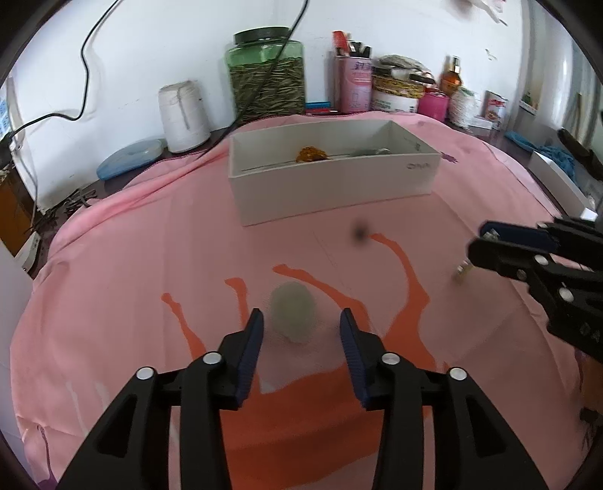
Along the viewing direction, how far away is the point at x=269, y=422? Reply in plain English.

About 0.093 metres from the camera.

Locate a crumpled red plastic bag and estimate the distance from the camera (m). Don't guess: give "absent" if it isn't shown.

absent

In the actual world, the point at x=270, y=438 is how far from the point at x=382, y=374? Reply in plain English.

Best guess: 0.067 metres.

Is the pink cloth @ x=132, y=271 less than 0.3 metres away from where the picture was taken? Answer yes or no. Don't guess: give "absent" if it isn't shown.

yes

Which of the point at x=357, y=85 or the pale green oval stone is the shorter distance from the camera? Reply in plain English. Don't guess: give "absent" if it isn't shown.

Looks like the pale green oval stone.

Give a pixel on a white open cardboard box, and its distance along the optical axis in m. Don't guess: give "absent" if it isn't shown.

x=332, y=185, 0.172 metres

